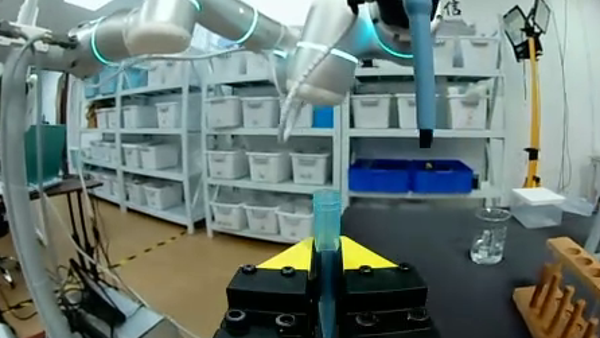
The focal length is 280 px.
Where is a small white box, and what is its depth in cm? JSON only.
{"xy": [271, 166], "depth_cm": 209.0}
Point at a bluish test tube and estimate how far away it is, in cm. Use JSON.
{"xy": [330, 209], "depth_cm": 10.6}
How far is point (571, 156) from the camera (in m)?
1.92
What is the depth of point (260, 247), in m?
2.13
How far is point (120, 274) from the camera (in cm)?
137.8
